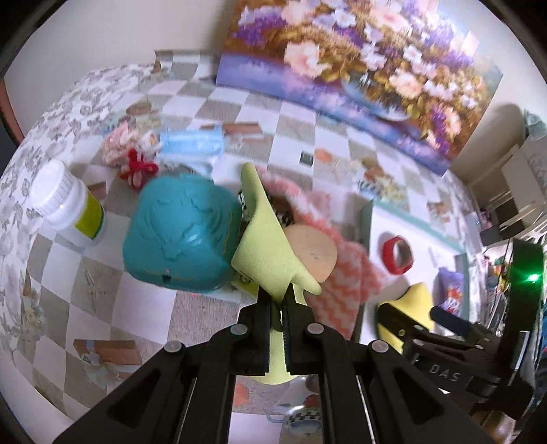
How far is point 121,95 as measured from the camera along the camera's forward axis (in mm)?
268

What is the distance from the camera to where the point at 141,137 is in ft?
0.709

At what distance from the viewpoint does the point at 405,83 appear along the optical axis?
27.0 cm

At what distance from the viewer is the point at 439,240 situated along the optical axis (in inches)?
11.84

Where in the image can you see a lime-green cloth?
[265,239]

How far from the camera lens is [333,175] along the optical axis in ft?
0.985

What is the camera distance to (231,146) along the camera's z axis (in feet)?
0.901

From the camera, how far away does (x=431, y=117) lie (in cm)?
30.9

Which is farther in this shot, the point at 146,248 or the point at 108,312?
the point at 108,312

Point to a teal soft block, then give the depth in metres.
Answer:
[181,239], 0.127 metres

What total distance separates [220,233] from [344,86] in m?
0.371

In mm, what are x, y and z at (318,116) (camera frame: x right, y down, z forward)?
(88, -226, 351)

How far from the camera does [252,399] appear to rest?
0.551 ft

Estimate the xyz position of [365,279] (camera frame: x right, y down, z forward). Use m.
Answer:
(0.096, 0.047, 0.199)

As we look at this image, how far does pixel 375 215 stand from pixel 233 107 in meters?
0.293

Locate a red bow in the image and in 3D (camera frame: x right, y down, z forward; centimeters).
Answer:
(138, 169), at (-15.9, -7.7, 20.4)

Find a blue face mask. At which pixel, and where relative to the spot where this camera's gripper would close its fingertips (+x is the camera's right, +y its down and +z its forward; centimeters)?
(191,145), offset (-10.3, -14.8, 10.5)

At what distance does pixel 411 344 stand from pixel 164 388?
12.6 centimetres

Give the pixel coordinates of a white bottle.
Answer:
(68, 205)

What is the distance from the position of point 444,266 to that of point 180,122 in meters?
0.532

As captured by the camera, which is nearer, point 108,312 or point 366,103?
point 108,312

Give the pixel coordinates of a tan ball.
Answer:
[313,253]

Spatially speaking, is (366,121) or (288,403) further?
(366,121)
